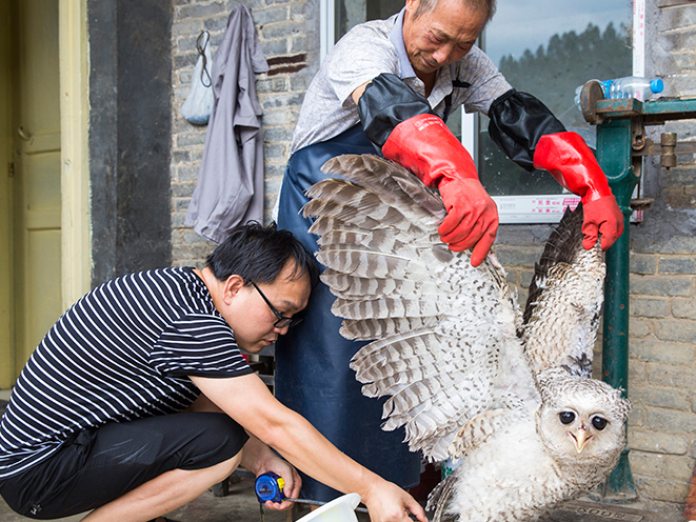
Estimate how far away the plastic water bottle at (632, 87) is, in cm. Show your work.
Edges: (601, 85), (663, 89)
Physical span ≈ 23.8 cm
Span in pixels = sqrt((663 - 601)^2 + (89 - 85)^2) = 62 px
Focal length ≈ 750 px
Depth = focal length * physical span / span in pixels = 750 * 23.8 / 62 = 287.9 cm
